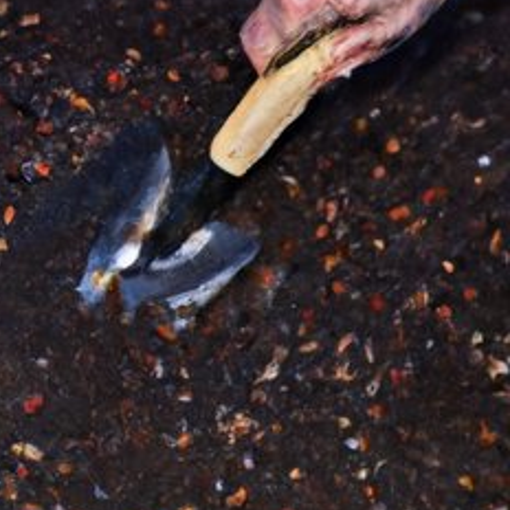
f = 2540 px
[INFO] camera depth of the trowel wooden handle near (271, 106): 110 centimeters
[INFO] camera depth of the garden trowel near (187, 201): 119 centimeters
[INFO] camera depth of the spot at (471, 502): 116 centimeters
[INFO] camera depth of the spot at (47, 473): 115 centimeters
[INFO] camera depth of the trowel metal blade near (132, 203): 120 centimeters
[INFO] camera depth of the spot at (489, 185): 119 centimeters
